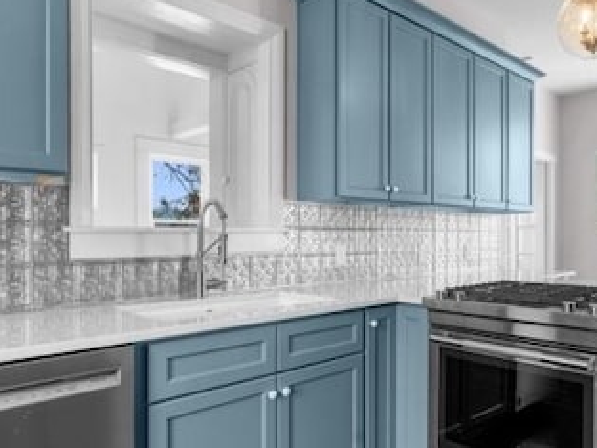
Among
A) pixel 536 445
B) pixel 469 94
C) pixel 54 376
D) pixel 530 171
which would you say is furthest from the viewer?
pixel 530 171

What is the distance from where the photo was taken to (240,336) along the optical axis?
1.85m

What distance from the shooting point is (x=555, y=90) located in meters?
6.08

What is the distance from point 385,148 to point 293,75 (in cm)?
61

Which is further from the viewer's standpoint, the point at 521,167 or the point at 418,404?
the point at 521,167

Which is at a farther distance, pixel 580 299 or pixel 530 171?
pixel 530 171

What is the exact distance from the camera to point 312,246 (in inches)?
116

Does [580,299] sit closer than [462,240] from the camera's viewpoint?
Yes

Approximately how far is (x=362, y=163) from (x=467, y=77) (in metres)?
1.18

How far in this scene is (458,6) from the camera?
396 cm

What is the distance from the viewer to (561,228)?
242 inches

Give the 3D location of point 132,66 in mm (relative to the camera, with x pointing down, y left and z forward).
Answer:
(-658, 663, 2396)

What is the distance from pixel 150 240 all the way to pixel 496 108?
2529 mm

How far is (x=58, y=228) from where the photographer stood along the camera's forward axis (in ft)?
6.94

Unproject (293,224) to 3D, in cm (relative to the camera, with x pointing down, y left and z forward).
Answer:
(1, 0, 285)

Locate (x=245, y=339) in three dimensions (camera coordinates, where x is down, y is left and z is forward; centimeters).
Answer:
(41, 17, 186)

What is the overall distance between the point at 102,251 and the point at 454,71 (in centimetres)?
229

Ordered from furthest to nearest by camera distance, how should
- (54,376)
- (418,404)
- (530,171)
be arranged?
(530,171), (418,404), (54,376)

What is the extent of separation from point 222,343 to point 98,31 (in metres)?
1.37

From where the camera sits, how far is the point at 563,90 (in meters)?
6.06

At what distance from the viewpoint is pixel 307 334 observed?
2.04 m

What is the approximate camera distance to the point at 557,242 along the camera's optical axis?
6.16 m

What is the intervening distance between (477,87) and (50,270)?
2702 mm
